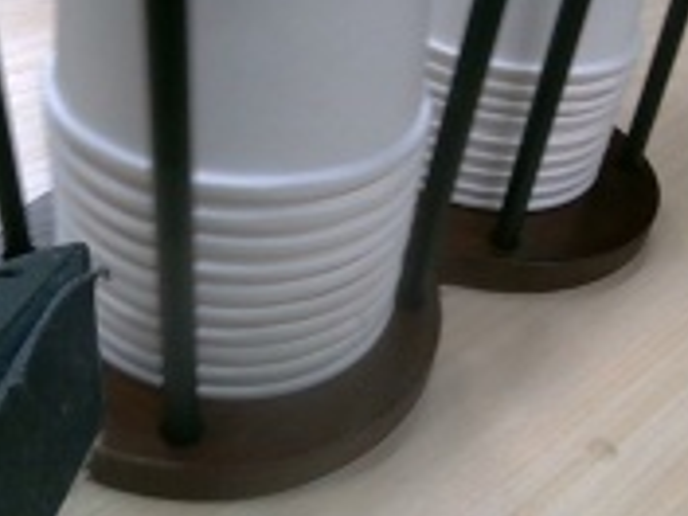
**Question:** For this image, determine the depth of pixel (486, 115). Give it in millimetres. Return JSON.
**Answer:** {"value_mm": 216}

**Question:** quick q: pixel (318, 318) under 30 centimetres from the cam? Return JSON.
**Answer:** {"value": true}

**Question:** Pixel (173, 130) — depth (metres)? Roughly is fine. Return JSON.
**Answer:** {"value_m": 0.12}

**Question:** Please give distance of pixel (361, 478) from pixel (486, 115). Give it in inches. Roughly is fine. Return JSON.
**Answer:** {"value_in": 4}

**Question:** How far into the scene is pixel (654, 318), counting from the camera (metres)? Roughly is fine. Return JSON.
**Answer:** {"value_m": 0.23}

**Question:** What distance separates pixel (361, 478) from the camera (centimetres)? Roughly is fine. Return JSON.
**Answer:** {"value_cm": 18}

